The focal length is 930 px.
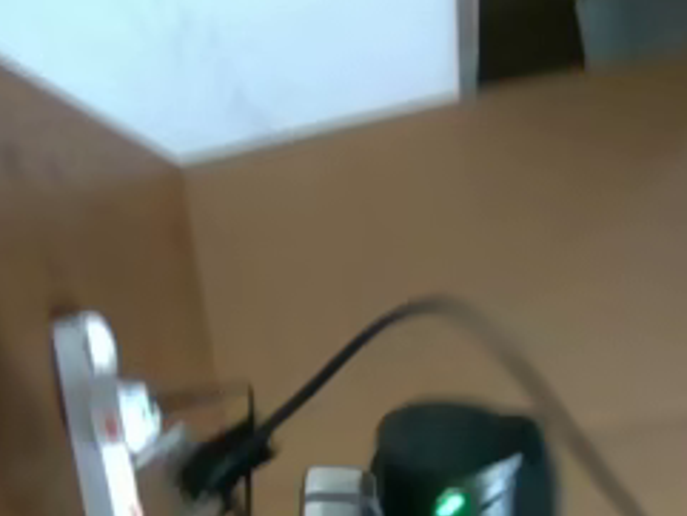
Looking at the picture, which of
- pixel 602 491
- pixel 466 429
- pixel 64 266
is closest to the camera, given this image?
pixel 466 429

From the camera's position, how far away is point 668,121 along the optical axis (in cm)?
104.7

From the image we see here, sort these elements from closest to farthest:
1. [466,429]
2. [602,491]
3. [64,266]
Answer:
[466,429] < [64,266] < [602,491]

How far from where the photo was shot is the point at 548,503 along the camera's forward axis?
34.2 cm

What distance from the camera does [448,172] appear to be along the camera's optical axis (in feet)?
3.584

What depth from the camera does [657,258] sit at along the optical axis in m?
1.038

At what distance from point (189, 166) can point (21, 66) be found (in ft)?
1.373

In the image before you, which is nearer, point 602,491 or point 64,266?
point 64,266

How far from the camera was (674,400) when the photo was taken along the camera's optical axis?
1024 mm

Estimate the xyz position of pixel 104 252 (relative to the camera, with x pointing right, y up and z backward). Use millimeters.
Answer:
(-220, 4, -847)

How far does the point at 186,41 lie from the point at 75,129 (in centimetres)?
15.3

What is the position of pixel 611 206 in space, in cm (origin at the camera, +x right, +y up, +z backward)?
(30.0, 5.6, -105.2)

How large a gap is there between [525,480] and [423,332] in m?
0.748

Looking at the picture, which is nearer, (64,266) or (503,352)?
(64,266)

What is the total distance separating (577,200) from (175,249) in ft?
1.516

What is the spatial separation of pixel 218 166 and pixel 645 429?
0.592 metres

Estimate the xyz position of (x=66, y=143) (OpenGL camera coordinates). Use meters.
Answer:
(-0.245, 0.100, -0.821)

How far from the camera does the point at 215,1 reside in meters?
0.706

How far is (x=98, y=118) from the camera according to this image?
920 mm

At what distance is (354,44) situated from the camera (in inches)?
34.08

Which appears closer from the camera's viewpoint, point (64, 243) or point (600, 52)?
point (64, 243)

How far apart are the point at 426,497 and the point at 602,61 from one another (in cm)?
84.8

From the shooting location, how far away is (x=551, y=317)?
1.055 metres
